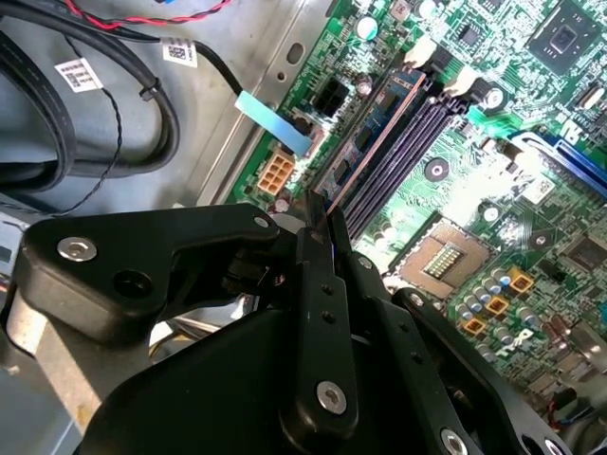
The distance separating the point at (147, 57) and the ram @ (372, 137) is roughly 11 centimeters.
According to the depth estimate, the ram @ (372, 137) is 17 centimeters from the camera.
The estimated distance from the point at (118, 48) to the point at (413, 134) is 13 centimeters.
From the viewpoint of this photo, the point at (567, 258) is 21 centimeters away.
